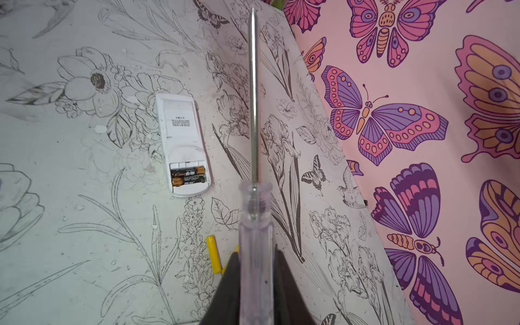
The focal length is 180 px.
the white plastic remote aperture needed (millimeters)	56
true length of the white plastic remote (millimeters)	147
the white plastic remote distance from viewpoint (millimeters)	263
